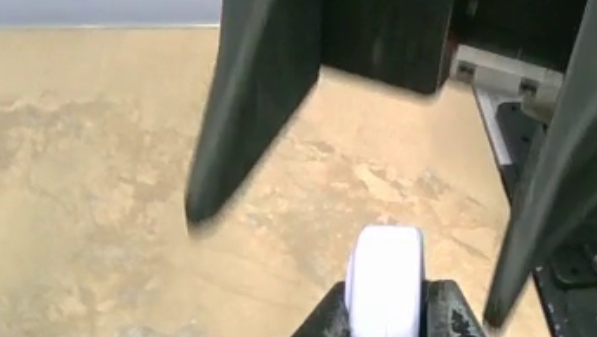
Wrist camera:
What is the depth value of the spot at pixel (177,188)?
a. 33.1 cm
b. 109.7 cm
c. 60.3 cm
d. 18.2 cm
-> c. 60.3 cm
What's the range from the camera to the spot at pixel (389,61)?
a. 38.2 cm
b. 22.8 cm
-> b. 22.8 cm
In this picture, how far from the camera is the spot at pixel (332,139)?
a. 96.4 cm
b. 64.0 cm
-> b. 64.0 cm
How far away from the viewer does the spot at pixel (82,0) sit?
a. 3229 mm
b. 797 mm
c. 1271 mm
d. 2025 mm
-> b. 797 mm
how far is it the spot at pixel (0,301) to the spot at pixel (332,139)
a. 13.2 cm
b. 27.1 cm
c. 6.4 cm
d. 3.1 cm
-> b. 27.1 cm
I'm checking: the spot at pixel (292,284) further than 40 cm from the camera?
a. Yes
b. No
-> a. Yes
